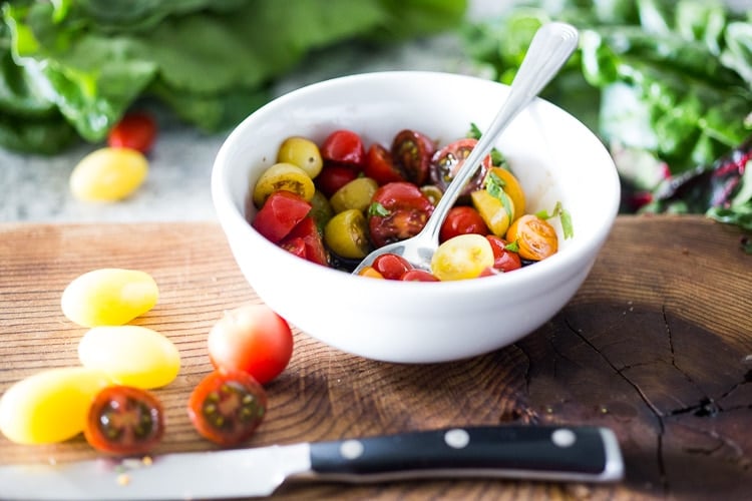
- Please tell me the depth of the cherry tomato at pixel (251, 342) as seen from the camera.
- Approx. 44.9 centimetres.
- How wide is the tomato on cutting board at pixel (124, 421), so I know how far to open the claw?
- Approx. 2.5 centimetres.
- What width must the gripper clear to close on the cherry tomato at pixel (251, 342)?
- Approx. 2.9 centimetres.
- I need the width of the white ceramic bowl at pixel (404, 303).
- Approx. 13.4 centimetres.
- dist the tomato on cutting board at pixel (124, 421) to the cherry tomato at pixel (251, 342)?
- Approx. 5.3 centimetres.
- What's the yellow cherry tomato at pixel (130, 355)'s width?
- Approx. 2.0 centimetres.
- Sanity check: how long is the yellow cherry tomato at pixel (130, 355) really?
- Approx. 3.5 centimetres.
